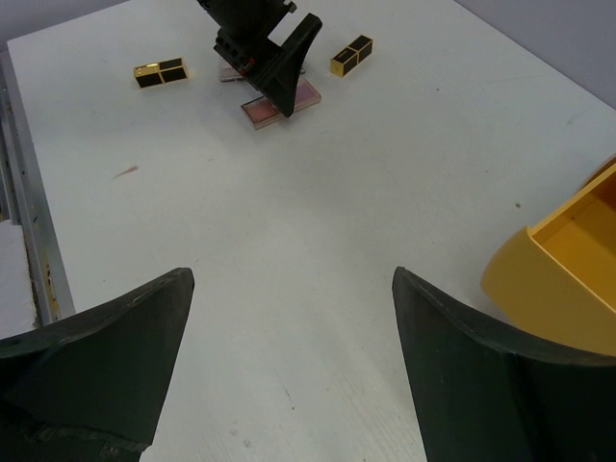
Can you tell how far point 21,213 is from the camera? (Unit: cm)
46.5 cm
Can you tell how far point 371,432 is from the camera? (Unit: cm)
32.2 cm
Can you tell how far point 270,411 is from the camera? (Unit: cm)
33.4 cm
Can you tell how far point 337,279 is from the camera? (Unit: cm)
39.5 cm
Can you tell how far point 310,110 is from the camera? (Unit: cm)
52.3 cm
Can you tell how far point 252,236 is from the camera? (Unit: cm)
42.7 cm
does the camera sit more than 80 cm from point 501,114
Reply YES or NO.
NO
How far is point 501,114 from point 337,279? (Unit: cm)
32.8 cm
